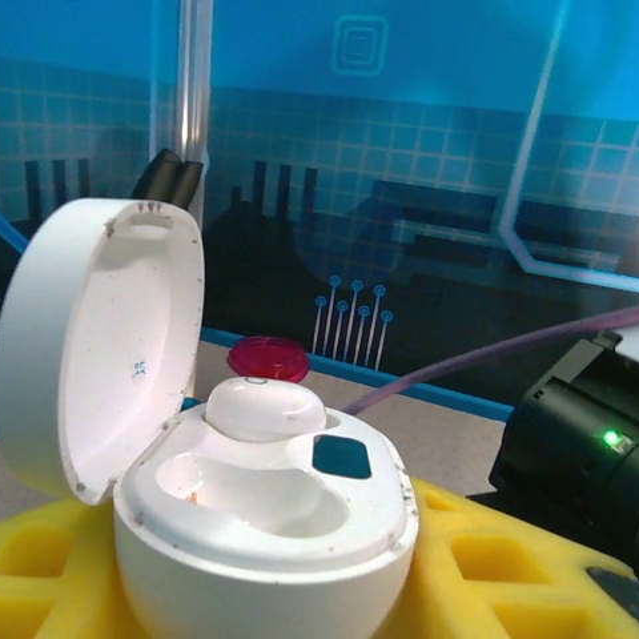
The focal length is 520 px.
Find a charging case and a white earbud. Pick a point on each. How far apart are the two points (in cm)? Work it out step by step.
Charging case: pixel (265, 511), depth ≈ 6.8 cm
White earbud: pixel (250, 409), depth ≈ 8.4 cm
Difference across the image ≈ 1.1 cm
Depth difference = 8.4 - 6.8 = 1.6 cm
Total distance = sqrt(difference across the image^2 + depth difference^2) = sqrt(1.1^2 + 1.6^2) = 1.9 cm
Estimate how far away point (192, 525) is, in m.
0.06
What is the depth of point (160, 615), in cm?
6.1
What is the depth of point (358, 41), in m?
0.72
